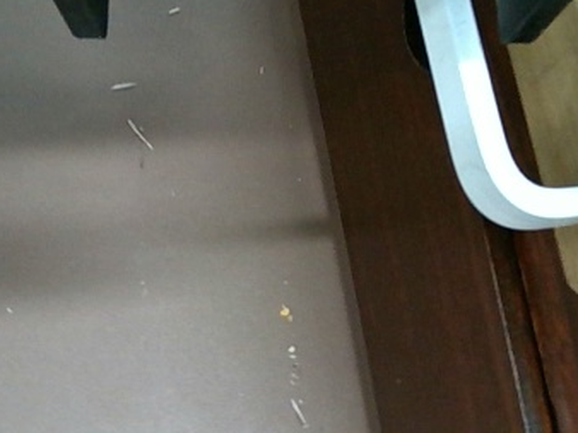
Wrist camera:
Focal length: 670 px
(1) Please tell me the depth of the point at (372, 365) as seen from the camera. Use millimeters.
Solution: 298mm
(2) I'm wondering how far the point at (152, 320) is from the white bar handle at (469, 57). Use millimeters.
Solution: 177mm
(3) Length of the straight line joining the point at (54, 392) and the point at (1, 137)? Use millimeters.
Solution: 111mm
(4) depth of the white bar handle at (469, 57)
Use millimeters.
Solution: 157mm
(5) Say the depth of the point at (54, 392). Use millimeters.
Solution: 259mm
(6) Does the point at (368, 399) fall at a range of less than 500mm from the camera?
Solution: Yep
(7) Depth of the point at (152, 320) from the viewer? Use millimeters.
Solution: 279mm
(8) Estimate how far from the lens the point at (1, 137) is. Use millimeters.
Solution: 281mm
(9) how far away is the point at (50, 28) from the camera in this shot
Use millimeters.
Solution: 302mm
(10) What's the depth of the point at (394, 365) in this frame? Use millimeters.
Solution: 274mm
